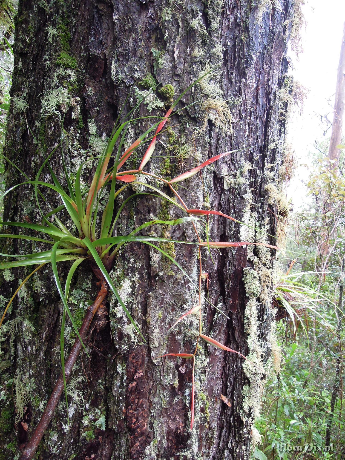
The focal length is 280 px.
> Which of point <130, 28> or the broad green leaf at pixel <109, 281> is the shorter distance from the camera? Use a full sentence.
Between point <130, 28> and the broad green leaf at pixel <109, 281>, the one closer to the camera is the broad green leaf at pixel <109, 281>.
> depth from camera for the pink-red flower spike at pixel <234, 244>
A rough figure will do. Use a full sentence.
The pink-red flower spike at pixel <234, 244> has a depth from the camera of 67 centimeters.
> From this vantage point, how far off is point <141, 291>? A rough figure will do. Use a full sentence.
The estimated depth of point <141, 291> from the camera is 72 centimeters.
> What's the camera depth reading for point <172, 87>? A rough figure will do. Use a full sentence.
The image puts point <172, 87> at a depth of 75 centimeters.
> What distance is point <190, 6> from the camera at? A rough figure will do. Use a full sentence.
Relative to the camera, point <190, 6> sits at a depth of 76 centimeters.
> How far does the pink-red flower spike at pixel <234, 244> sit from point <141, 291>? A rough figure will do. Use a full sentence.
The direct distance between point <141, 291> and the pink-red flower spike at pixel <234, 244> works out to 26 centimeters.
